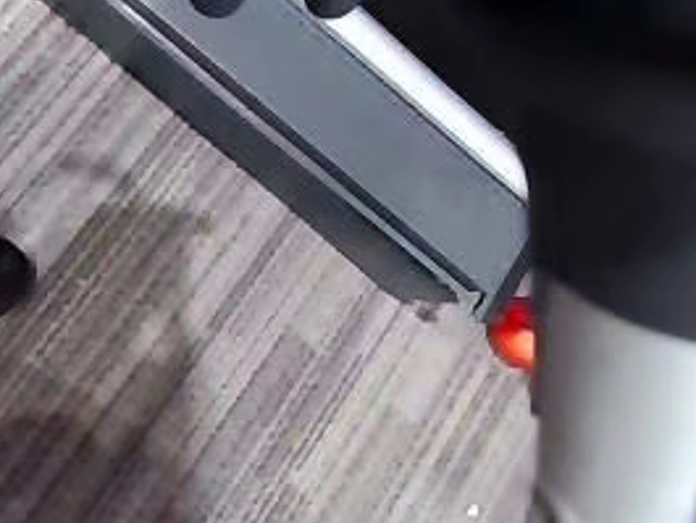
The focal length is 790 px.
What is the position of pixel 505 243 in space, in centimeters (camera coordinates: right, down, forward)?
(10.0, -1.3, 51.7)

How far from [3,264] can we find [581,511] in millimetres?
483

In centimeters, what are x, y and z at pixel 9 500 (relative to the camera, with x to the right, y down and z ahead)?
(-22.7, 15.9, 53.6)

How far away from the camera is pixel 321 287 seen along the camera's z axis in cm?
61.3

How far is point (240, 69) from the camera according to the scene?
1.499 ft

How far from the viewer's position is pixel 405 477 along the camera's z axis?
0.635 meters

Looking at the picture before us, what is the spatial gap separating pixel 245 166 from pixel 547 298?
1.624 ft

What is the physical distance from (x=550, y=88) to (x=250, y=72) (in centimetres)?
40.6

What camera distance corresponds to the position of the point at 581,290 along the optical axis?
8.8 cm

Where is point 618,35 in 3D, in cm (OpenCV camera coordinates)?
(2.2, -1.9, 6.5)

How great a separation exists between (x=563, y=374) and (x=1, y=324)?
1.665 feet

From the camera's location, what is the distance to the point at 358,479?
2.039 ft

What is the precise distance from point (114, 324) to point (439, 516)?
0.293 meters

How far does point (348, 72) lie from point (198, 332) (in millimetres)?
224

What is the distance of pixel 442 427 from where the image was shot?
64.6 cm

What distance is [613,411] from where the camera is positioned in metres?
0.099

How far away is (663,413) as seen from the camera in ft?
0.312

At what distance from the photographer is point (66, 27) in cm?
55.0
